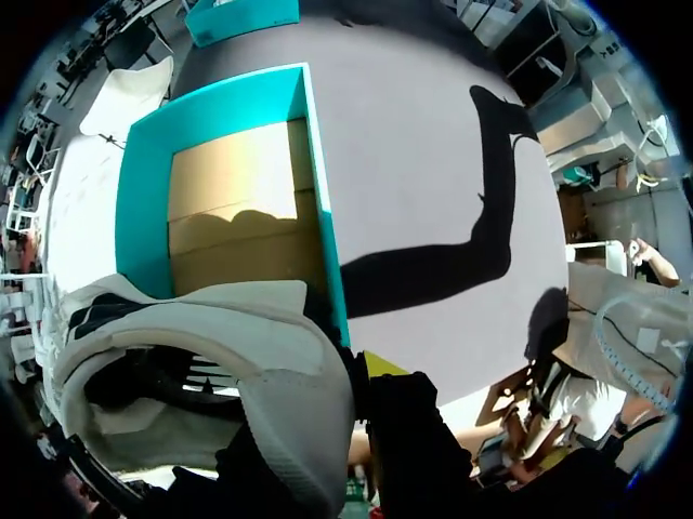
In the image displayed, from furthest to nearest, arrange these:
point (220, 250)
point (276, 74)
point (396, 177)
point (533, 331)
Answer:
point (533, 331), point (396, 177), point (220, 250), point (276, 74)

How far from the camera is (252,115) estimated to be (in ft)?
0.986

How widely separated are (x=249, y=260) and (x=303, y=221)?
105mm

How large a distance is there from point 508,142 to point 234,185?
0.614m

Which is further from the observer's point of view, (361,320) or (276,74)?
(361,320)

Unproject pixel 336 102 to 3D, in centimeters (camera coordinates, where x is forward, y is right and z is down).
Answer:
(35.8, -1.6, -31.2)

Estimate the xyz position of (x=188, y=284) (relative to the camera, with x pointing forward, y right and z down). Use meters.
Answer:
(0.326, -0.265, 0.034)

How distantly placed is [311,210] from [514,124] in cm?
59.1

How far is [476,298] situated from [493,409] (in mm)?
1586

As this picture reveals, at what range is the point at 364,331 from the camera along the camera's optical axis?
1.189ft

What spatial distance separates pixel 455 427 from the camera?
46.30 inches

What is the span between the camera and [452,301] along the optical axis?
378 millimetres

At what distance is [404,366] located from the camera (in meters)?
0.369

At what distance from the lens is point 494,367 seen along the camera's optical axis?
0.390m

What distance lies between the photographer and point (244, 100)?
0.255 metres

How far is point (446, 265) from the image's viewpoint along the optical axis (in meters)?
0.376

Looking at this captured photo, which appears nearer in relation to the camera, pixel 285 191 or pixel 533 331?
pixel 285 191

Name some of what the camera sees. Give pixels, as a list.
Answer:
- shoe (207,358)
- shoebox (135,207)
